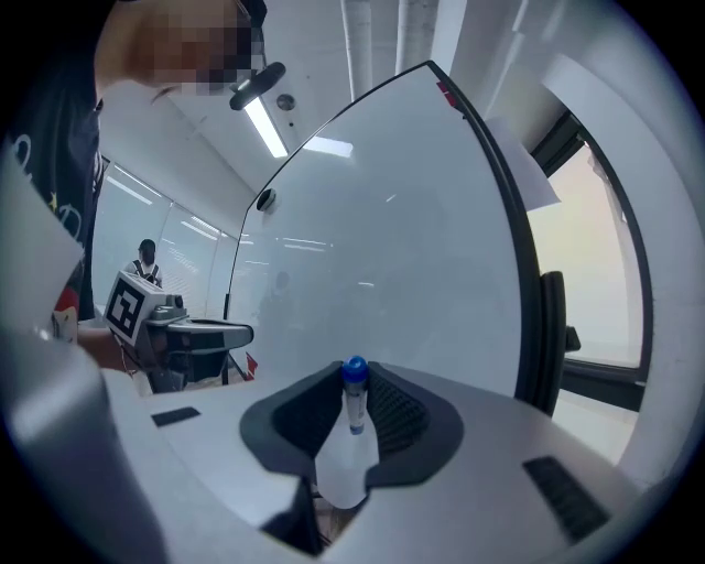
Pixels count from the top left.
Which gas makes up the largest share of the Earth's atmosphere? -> Nitrogen
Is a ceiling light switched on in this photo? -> Yes, it is on.
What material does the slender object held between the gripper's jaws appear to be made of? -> It appears to be plastic.
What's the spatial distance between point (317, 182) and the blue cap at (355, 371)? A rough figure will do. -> 17 inches or so.
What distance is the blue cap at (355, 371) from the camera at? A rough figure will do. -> 4 inches.
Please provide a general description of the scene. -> The photo shows an indoor room seen through a fisheye lens, with a gripper holding a marker-like object in front of a large whiteboard. On the left, a person in a dark shirt stands close to the camera near another gripper device bearing a black-and-white square marker. A further figure appears in the background, and a window is visible on the right.
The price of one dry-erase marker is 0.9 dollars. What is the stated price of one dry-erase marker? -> 0.9 dollars
